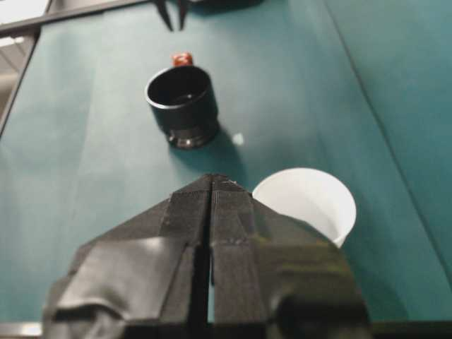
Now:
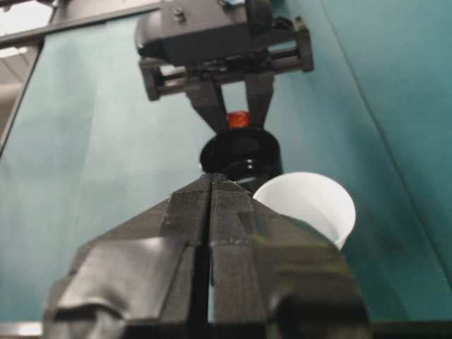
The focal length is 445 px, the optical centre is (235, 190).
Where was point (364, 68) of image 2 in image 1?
[365, 62]
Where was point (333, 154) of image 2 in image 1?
[333, 149]
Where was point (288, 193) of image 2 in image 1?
[287, 190]
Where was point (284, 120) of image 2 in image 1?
[284, 114]
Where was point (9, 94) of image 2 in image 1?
[6, 83]
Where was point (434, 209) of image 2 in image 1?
[435, 207]
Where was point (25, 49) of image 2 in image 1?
[21, 39]
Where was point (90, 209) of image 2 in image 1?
[87, 204]
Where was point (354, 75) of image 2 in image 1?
[355, 69]
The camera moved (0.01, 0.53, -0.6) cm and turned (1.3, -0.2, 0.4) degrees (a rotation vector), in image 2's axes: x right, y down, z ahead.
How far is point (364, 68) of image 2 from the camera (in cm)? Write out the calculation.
In image 1: (365, 62)
Lens distortion: small
Without the rotation = (365, 62) rotated by (-1.3, 0.2, -0.4) degrees = (365, 72)
Disparity in y = 72 − 68 = 4 px, too small to triangulate
Estimated depth ≈ 55.8 cm
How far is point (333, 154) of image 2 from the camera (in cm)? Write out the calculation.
In image 1: (333, 149)
Lens distortion: small
Without the rotation = (333, 149) rotated by (-1.3, 0.2, -0.4) degrees = (334, 158)
Disparity in y = 158 − 154 = 4 px, too small to triangulate
Estimated depth ≈ 46.9 cm
